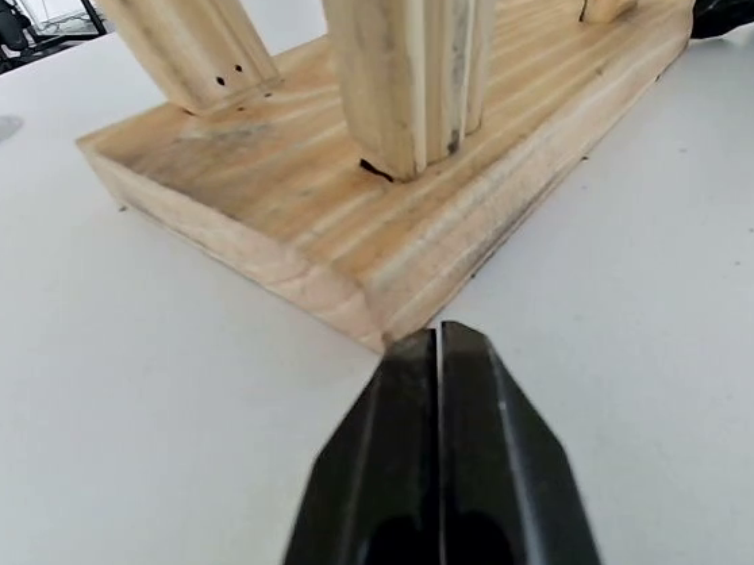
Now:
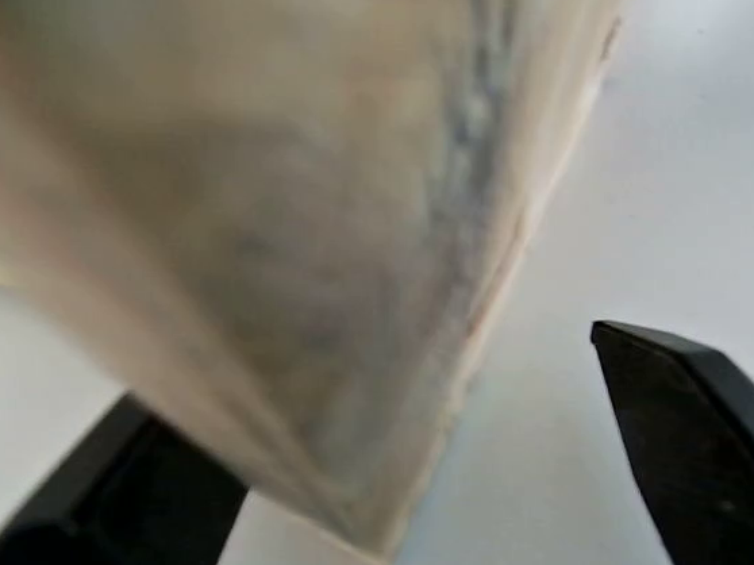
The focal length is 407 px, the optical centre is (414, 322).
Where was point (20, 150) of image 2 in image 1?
out of view
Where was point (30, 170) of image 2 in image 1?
out of view
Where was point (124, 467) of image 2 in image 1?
on the gripper
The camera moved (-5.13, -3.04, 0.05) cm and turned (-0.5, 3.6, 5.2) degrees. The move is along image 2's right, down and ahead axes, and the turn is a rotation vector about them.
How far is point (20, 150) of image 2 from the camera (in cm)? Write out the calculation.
Same point in image 1: out of view, so can't triangulate
Estimated depth ≈ 6.9 cm
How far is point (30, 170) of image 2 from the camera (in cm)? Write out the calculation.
Same point in image 1: out of view, so can't triangulate
Estimated depth ≈ 7.0 cm
